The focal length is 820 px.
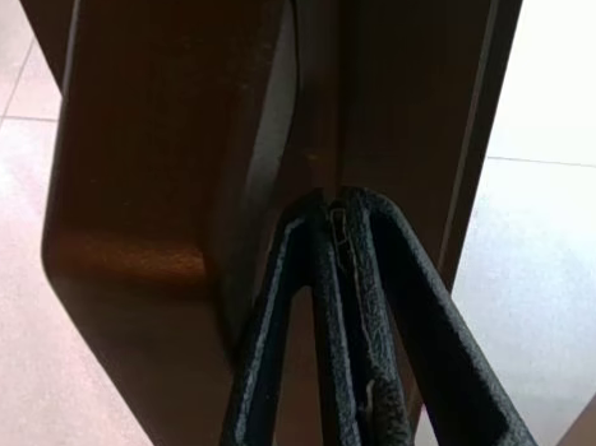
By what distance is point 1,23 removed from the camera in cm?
154.5

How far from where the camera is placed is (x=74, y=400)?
122.3cm

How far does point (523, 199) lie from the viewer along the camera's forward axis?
1272mm

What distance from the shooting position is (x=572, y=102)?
1.34 metres

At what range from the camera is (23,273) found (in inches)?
51.78
